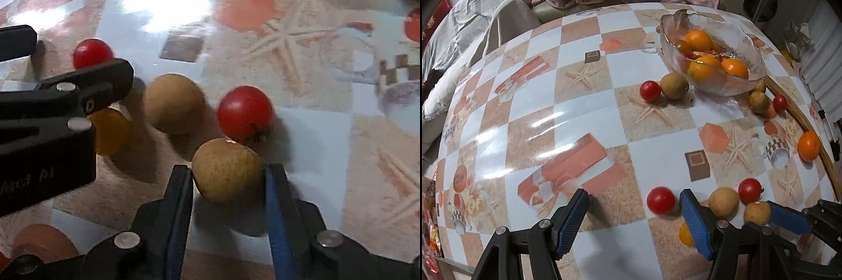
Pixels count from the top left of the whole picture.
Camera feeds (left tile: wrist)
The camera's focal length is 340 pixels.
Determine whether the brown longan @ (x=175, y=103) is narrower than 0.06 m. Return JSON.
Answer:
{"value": true}
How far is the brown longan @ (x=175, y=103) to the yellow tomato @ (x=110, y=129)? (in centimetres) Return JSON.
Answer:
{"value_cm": 3.5}
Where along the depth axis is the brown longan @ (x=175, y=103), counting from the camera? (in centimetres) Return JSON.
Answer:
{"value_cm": 12.8}
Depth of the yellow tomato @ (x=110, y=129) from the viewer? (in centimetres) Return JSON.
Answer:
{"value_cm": 14.0}
